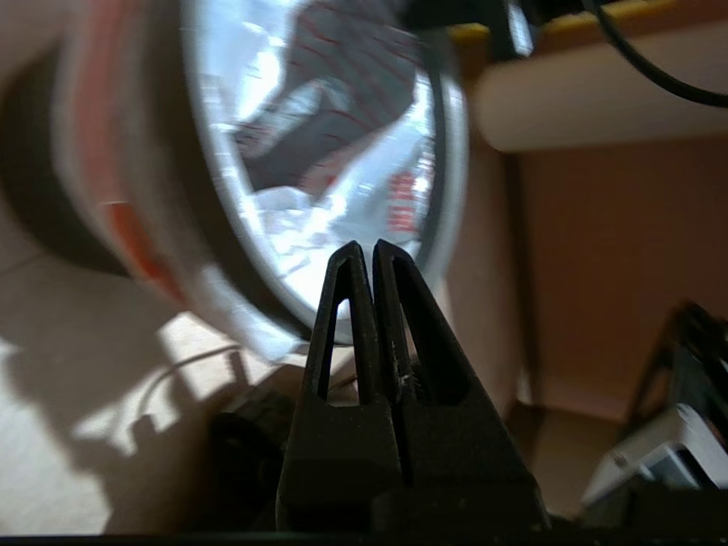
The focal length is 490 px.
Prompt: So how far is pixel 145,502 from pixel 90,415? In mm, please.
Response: About 116 mm

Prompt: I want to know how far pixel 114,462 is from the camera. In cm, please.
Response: About 44.5 cm

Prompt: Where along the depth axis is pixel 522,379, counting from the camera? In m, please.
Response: About 1.351 m

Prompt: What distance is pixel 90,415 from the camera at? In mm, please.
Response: About 423 mm

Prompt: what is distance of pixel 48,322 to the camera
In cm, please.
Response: About 38.8 cm

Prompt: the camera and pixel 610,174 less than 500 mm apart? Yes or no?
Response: No

